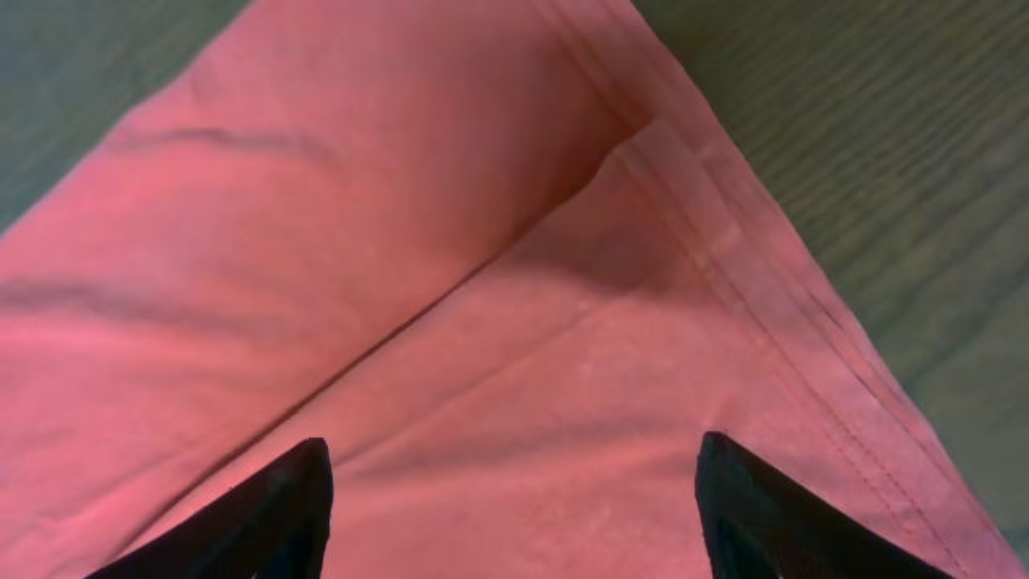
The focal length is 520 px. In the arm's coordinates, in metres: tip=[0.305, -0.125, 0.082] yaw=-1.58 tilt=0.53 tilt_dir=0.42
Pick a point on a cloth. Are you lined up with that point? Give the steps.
Cloth: at (262, 295)
Where the gripper would land: (572, 400)
Offset right in the image: about -0.129 m
Offset up in the image: about 0.037 m
Image right, in the arm's axes = (cos(yaw), sin(yaw)) = (cos(-1.58), sin(-1.58)) = (-0.009, -1.000)
Image up, in the arm's axes = (-sin(yaw), cos(yaw)) = (1.000, -0.009)
Move = offset right * image right + offset up * image up = -0.129 * (-0.009, -1.000) + 0.037 * (1.000, -0.009) = (0.038, 0.129) m
New position = tip + move = (0.305, -0.125) + (0.038, 0.129) = (0.343, 0.004) m
Length of the move = sqrt(0.038^2 + 0.129^2) = 0.134 m
Lined up (within 0.02 m)? 0.134 >= 0.02, so no
